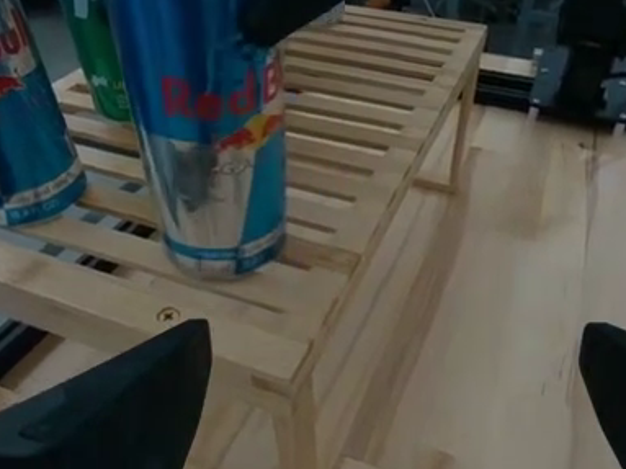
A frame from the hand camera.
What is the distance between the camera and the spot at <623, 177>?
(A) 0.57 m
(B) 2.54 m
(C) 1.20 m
(A)
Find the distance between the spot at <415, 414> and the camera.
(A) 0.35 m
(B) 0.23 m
(A)
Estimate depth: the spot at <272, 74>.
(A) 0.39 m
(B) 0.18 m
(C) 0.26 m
(B)
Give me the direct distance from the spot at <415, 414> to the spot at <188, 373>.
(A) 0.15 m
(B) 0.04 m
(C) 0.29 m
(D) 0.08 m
(C)
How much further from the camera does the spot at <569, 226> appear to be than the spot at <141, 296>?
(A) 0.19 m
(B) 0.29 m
(B)
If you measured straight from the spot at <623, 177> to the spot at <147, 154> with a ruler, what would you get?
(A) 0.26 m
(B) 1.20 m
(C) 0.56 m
(C)
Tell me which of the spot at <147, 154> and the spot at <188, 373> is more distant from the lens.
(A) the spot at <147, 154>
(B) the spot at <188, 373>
(A)
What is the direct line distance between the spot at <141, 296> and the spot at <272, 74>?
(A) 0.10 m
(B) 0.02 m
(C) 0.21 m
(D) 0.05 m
(A)
